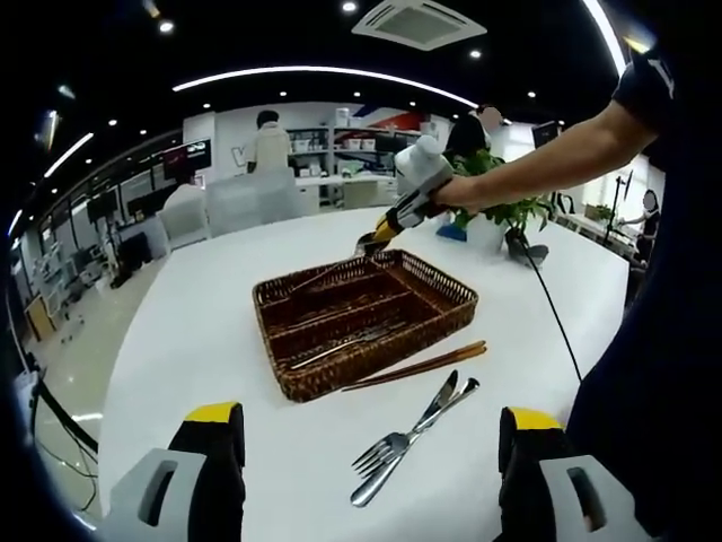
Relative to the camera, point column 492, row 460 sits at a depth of 7.7 inches.
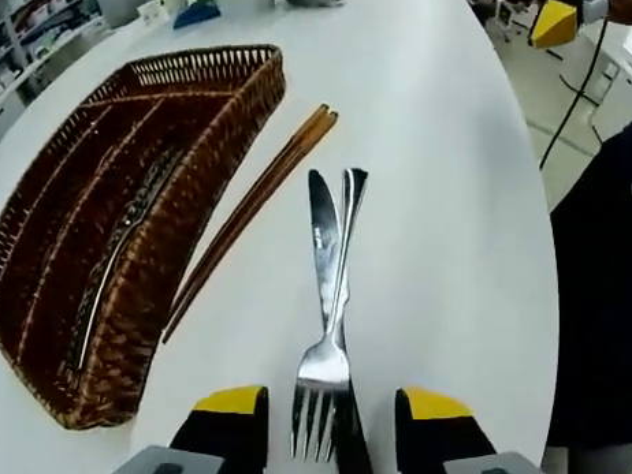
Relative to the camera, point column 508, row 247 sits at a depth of 7.6 inches.
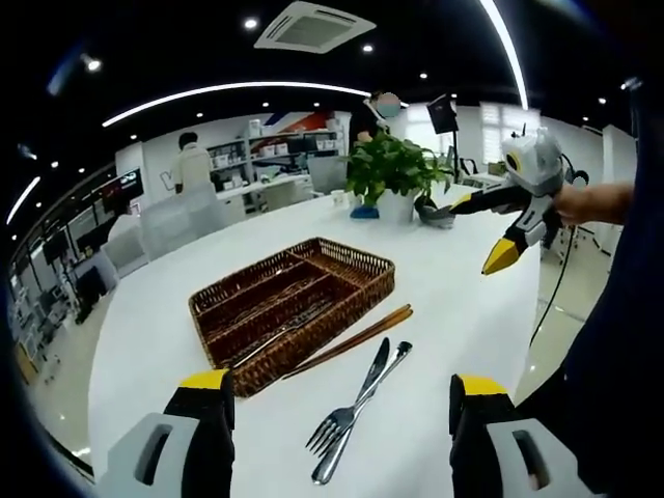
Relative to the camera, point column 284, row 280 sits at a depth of 17.3 inches.
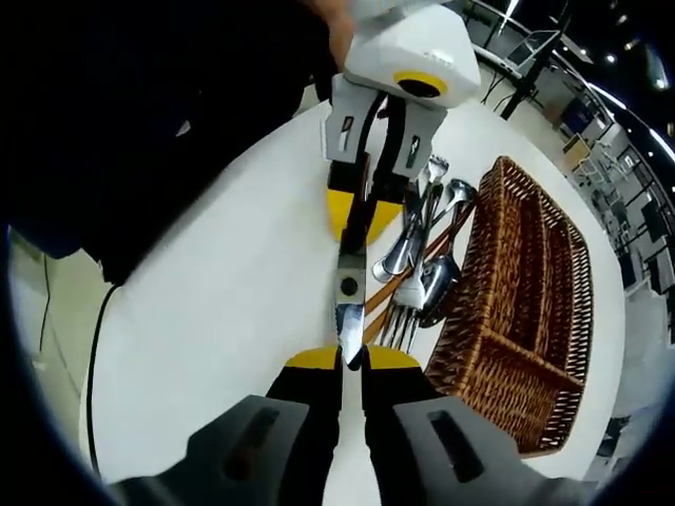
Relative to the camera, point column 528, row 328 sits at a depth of 6.3 inches.
